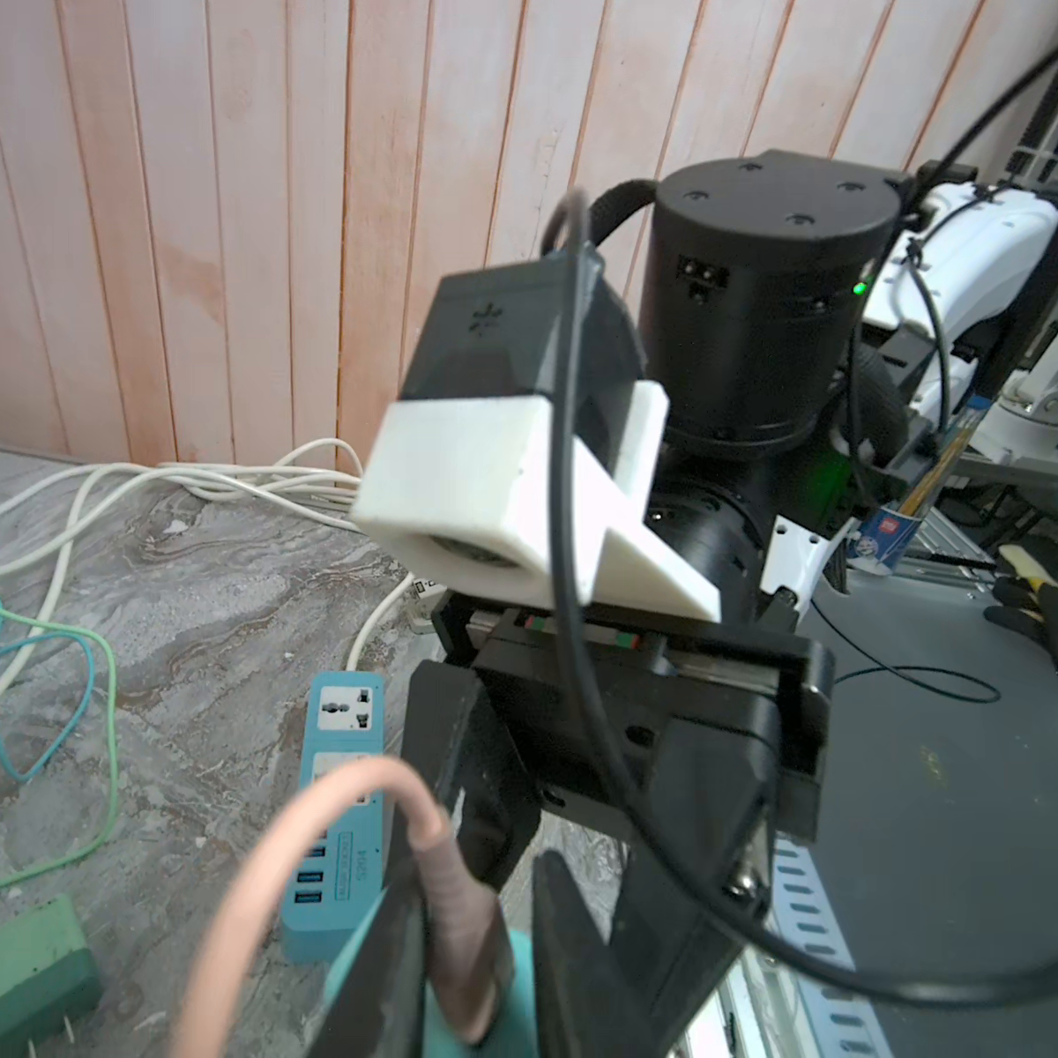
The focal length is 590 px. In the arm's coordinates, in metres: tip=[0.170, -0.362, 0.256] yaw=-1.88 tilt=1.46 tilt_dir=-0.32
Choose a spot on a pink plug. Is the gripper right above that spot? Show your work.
Pink plug: pixel (455, 915)
Where the gripper would land: (482, 876)
Error right in the image ≈ -0.005 m
Error up in the image ≈ -0.009 m
Image right, in the arm's axes = (cos(yaw), sin(yaw)) = (cos(-1.88), sin(-1.88)) = (-0.304, -0.953)
Image up, in the arm's axes = (-sin(yaw), cos(yaw)) = (0.953, -0.304)
Move = error right × image right + error up × image up = -0.005 × (-0.304, -0.953) + (-0.009) × (0.953, -0.304) = (-0.007, 0.008) m
Goal = tip + move = (0.170, -0.362) + (-0.007, 0.008) = (0.163, -0.354) m
Distance to move = √((-0.007)² + 0.008²) = 0.011 m
Lined up (within 0.02 m)? 0.011 < 0.02, so yes
